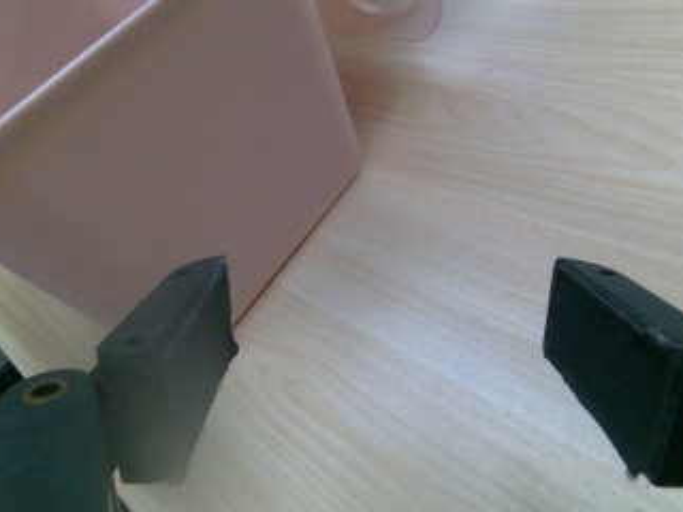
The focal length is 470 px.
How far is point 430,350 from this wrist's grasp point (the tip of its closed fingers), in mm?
82

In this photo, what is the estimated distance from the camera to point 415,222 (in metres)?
0.220

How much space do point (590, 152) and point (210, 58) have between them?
0.553 ft

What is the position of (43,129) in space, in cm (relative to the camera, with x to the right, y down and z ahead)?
(-7.9, -3.4, 12.4)

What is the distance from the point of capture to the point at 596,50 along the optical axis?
0.801 ft

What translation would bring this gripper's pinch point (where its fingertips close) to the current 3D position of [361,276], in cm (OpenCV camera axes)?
(-0.1, 0.3, 10.0)

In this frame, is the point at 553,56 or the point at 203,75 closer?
the point at 203,75

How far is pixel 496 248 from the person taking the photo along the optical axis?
199mm

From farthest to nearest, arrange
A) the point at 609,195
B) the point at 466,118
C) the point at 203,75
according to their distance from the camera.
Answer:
the point at 466,118 > the point at 609,195 > the point at 203,75

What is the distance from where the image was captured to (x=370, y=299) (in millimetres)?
204

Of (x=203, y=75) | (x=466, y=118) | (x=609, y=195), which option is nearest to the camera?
(x=203, y=75)

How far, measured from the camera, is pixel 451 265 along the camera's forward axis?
0.201 m

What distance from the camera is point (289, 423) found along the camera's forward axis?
186 millimetres

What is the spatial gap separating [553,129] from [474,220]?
0.065 meters

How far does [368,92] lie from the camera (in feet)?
0.928

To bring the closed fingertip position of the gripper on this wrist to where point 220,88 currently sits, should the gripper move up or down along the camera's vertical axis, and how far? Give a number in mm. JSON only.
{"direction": "up", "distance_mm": 64}

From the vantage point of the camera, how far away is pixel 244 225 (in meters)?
0.196

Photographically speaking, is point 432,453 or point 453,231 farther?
point 453,231

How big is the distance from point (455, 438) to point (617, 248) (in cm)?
9.9

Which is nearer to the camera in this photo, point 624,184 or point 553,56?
point 624,184

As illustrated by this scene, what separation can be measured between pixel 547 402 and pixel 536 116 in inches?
5.66

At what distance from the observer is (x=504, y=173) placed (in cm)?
21.9

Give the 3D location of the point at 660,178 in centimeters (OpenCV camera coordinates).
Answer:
(13.5, -3.3, 19.3)

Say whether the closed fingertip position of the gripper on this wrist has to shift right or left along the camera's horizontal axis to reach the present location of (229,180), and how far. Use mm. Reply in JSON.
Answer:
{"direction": "left", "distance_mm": 53}

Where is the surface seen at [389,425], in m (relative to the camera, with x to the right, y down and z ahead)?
(0.018, 0.063, 0.173)

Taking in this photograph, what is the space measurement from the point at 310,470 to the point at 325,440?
0.039 ft

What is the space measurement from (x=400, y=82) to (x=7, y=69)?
239 millimetres
